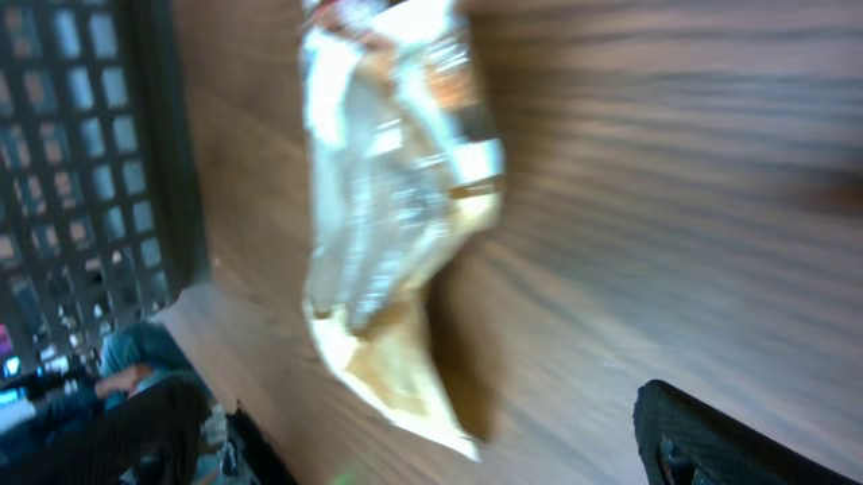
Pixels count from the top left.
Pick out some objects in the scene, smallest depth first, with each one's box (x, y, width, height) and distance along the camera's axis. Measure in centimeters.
1. clear plastic wrapper: [302, 0, 201, 459]; 15.9 cm
2. gray plastic basket: [0, 0, 200, 379]; 35.1 cm

